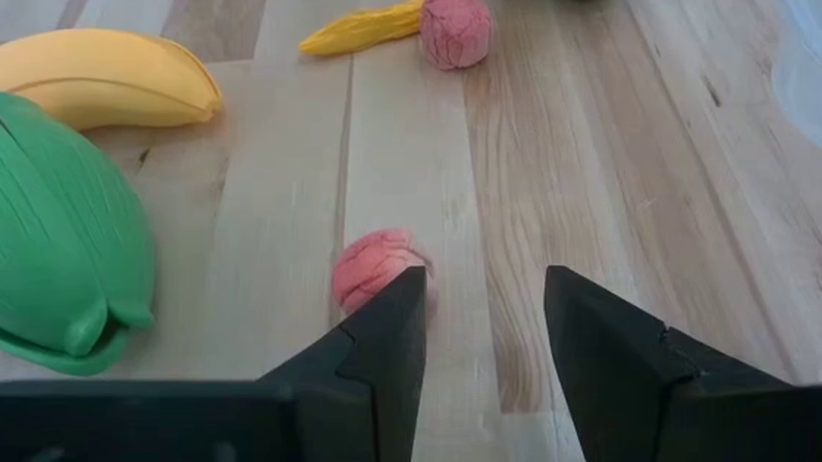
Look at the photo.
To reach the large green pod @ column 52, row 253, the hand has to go left.
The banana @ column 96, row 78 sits 15.1cm from the gripper's fingertips.
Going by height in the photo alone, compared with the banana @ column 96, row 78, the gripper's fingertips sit lower.
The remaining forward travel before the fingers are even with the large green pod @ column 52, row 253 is 0.8cm.
